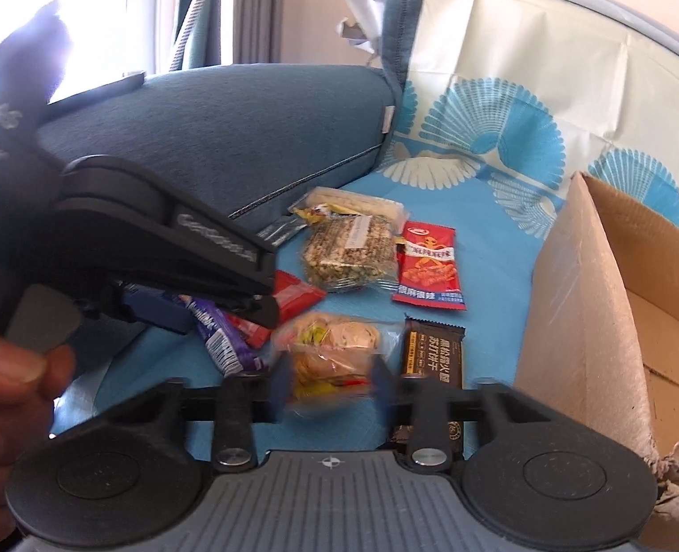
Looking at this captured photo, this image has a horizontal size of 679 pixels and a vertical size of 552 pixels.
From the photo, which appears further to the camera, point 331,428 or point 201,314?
point 201,314

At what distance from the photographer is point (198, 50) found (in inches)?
23.74

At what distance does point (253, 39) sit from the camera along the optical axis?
0.723 m

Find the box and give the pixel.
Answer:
(574, 331)

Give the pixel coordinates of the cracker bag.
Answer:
[330, 339]

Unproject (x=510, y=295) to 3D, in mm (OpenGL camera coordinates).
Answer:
(174, -19, -307)

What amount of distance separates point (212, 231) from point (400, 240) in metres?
0.256

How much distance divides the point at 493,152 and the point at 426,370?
438mm

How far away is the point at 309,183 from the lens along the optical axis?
0.401 m

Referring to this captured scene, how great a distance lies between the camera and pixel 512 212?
1.490 ft

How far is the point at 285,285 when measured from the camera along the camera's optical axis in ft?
0.884

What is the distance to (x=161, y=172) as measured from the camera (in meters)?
0.211

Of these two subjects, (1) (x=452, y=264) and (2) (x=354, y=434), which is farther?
(1) (x=452, y=264)

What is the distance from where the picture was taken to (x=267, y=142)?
304 mm

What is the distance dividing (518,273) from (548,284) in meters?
0.085

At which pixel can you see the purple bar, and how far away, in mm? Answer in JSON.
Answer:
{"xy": [219, 335], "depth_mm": 200}

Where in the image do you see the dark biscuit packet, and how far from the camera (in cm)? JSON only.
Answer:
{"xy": [433, 353], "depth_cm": 22.1}

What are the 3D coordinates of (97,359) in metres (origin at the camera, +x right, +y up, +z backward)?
(-0.172, -0.059, -0.185)

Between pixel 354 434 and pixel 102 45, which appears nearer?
pixel 354 434

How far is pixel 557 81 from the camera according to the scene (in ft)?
1.339

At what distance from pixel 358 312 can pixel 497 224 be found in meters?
0.274
